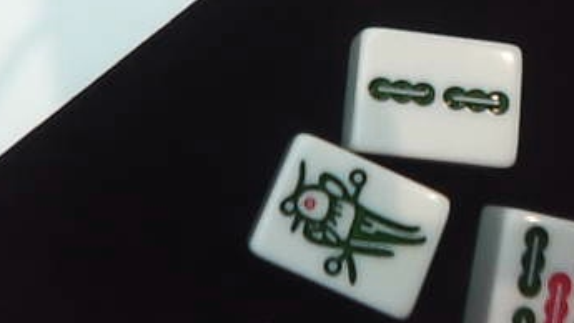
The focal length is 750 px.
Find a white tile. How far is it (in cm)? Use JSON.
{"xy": [353, 227], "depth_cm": 18.8}
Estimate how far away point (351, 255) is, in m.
0.19
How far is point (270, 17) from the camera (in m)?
0.22
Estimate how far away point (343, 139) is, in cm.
20.3
